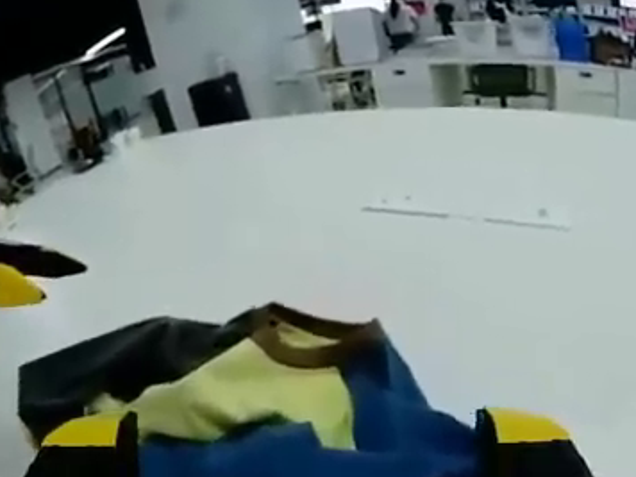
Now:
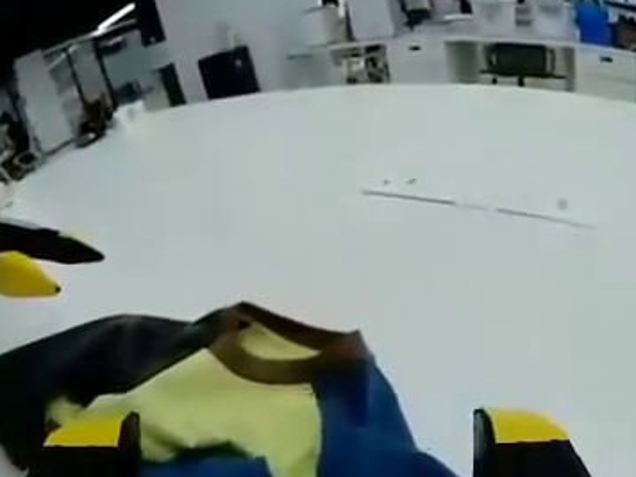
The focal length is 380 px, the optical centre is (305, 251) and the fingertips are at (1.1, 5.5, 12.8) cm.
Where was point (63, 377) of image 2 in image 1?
[106, 373]
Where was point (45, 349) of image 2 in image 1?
[89, 348]
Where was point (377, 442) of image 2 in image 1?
[401, 404]
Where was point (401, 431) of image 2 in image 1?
[418, 396]
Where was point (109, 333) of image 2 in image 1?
[152, 332]
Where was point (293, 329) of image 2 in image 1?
[316, 324]
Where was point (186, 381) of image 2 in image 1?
[235, 367]
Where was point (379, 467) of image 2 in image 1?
[404, 422]
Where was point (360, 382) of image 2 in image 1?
[381, 359]
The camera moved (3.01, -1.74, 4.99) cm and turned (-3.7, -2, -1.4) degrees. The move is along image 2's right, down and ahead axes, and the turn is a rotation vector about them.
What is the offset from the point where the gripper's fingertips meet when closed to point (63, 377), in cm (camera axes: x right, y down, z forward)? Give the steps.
Same point in image 1: (106, 373)
Lens distortion: too large to triangulate
Depth ≈ 24.6 cm
Right of the camera ≈ -19.4 cm
Down from the camera ≈ 10.2 cm
Offset = (right, down, depth) − fingertips = (-19.4, 10.2, 24.6) − (1.1, 5.5, 12.8) = (-20.5, 4.7, 11.8) cm
If I closed now, would that point be between the fingertips? no
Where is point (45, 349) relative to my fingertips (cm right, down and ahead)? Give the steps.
Same point in image 1: (89, 348)
Lens distortion: too large to triangulate
Depth ≈ 25.2 cm
Right of the camera ≈ -21.5 cm
Down from the camera ≈ 8.1 cm
Offset = (right, down, depth) − fingertips = (-21.5, 8.1, 25.2) − (1.1, 5.5, 12.8) = (-22.6, 2.6, 12.4) cm
If I closed now, would that point be between the fingertips? no
